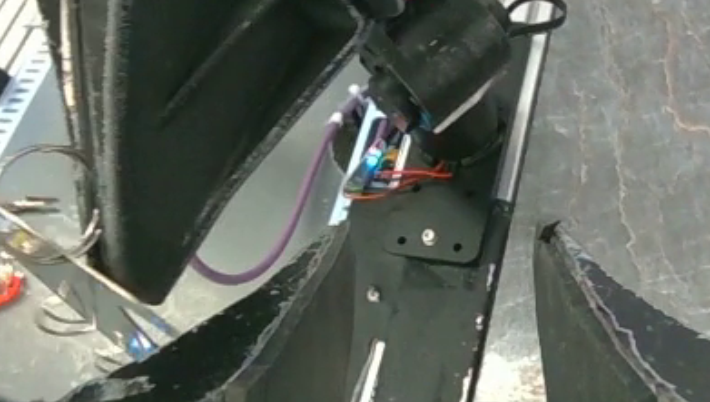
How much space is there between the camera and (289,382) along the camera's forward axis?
0.088m

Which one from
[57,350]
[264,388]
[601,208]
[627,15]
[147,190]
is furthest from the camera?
[57,350]

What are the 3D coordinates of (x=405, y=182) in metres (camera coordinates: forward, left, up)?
(0.553, -0.037, 0.013)

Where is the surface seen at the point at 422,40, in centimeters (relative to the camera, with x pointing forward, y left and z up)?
(43.6, -3.8, 9.0)

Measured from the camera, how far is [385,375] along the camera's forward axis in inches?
19.79

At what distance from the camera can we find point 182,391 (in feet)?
0.253

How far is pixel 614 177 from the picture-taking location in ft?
1.664

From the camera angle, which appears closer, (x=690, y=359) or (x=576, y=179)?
(x=690, y=359)

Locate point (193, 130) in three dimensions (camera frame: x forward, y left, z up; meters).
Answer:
(0.170, 0.033, 0.015)

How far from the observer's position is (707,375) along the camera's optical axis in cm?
7.6

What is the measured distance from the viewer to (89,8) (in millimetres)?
155

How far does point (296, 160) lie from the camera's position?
60.7cm

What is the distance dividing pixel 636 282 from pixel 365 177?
204 mm

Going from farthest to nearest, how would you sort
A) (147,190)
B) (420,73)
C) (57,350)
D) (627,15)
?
(57,350)
(627,15)
(420,73)
(147,190)

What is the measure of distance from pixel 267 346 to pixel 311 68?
103 millimetres

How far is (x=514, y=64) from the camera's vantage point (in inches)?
22.57

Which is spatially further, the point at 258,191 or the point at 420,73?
the point at 258,191

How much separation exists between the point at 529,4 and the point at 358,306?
266 mm

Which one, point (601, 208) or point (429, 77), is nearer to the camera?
point (429, 77)

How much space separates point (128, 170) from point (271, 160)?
45.5 centimetres

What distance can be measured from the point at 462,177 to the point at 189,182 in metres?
0.384

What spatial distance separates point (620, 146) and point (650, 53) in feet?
0.264

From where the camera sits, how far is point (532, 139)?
1.782 ft
